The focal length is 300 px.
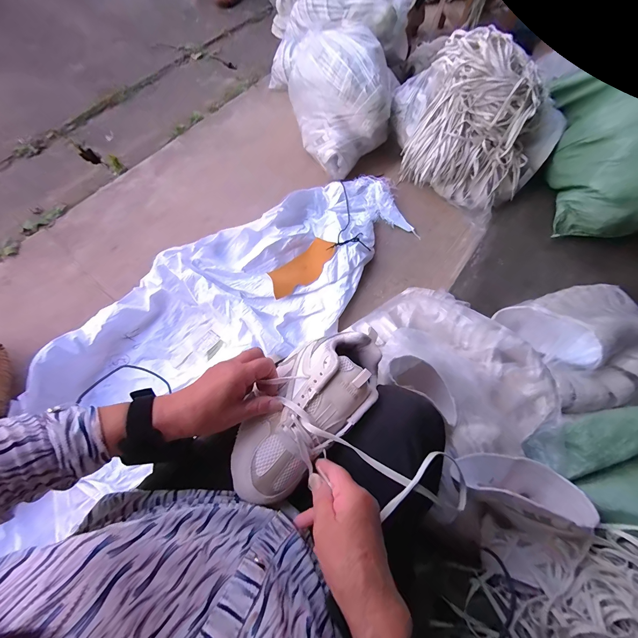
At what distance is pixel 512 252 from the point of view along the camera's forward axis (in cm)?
102.1

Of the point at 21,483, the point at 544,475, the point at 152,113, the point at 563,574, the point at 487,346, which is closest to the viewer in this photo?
the point at 21,483

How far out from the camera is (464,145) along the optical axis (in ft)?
3.055

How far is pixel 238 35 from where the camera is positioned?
1.602 metres

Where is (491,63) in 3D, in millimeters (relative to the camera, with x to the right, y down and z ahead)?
(492, -730, 863)

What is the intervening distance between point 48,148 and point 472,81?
1532 millimetres

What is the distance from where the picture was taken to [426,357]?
64.9 centimetres

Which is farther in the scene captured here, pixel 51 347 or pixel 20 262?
pixel 20 262

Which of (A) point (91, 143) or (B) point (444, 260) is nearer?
(B) point (444, 260)

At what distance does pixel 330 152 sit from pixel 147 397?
39.17 inches

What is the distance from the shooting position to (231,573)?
0.240m

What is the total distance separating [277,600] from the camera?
24.0cm

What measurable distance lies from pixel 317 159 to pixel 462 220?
1.831 feet

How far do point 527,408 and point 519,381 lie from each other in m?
0.059

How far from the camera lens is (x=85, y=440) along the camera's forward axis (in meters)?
0.272

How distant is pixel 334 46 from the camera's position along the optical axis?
98.5 cm

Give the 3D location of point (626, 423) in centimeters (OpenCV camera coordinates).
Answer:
(53.9, 18.4, 52.8)

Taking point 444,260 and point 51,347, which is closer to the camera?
point 51,347

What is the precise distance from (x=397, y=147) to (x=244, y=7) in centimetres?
155.2

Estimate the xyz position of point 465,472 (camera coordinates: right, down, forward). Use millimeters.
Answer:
(252, 263, 519)

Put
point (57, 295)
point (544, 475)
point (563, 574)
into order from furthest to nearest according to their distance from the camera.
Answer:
1. point (57, 295)
2. point (544, 475)
3. point (563, 574)

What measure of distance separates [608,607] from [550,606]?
8.0 cm

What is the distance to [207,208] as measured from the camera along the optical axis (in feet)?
3.296
